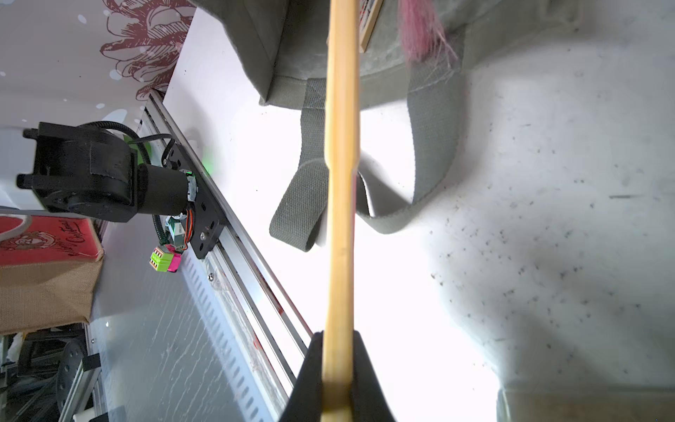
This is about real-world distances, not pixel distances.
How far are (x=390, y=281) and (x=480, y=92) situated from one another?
13.8 centimetres

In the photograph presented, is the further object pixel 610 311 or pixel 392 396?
pixel 392 396

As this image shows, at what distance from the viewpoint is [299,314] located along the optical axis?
23.0 centimetres

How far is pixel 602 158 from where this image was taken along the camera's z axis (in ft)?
0.41

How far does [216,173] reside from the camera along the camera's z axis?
0.34 m

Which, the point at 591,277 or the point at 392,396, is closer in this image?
the point at 591,277

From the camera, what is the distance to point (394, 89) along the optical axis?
0.19 meters

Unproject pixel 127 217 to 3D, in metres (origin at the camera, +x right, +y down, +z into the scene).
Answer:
(-0.253, 0.009, 0.288)

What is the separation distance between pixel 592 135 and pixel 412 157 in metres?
0.10

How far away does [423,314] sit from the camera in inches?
6.53

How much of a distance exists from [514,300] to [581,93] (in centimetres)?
11.4

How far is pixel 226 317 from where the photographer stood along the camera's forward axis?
288mm

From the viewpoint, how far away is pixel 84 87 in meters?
0.45

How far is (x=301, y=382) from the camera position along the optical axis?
0.07m

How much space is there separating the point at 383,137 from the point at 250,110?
19.4cm

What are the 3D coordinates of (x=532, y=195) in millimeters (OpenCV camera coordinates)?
(116, -7, 139)

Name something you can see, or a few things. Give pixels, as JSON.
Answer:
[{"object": "pink tassel", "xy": [424, 36]}]

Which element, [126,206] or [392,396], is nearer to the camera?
[392,396]
